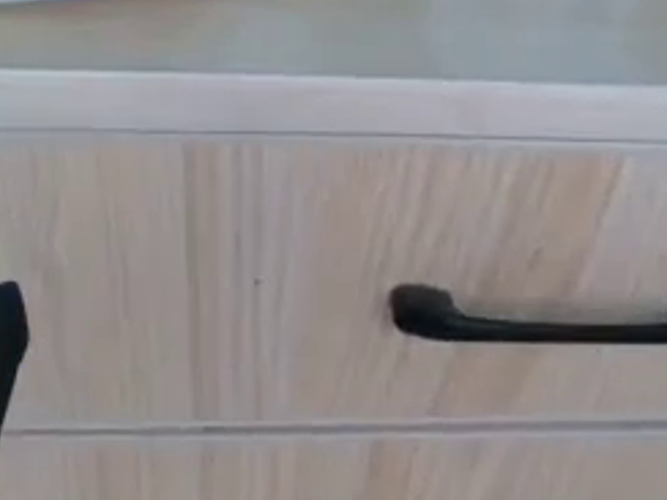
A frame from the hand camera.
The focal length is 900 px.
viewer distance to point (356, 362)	315 mm
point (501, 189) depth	276 mm
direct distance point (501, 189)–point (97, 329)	137 mm
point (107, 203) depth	268 mm
